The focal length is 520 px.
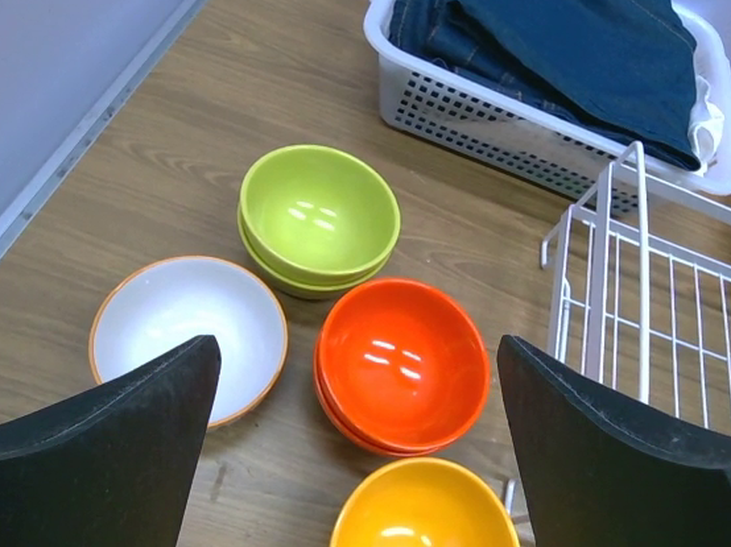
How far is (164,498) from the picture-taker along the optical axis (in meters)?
0.112

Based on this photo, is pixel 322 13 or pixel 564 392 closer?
pixel 564 392

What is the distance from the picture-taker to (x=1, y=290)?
347mm

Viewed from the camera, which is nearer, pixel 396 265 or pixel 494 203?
pixel 396 265

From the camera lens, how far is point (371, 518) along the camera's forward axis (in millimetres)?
302

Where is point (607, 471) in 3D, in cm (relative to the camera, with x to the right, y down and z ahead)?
(3.8, 3.1, 7.8)

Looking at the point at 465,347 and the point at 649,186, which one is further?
the point at 649,186

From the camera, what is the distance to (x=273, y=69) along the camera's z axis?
503 mm

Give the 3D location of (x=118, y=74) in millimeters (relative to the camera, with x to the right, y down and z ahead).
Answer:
(-230, -185, 487)

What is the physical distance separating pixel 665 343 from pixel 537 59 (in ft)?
0.902

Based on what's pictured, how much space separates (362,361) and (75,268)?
212 millimetres

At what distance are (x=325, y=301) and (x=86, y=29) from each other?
0.310 metres

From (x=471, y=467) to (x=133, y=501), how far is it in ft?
1.003

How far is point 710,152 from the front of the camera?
425mm

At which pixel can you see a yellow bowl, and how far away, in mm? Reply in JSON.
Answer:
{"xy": [425, 542], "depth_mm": 310}

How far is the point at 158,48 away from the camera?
496mm

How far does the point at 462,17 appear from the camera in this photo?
43.1 centimetres

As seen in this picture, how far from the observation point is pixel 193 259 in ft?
1.092
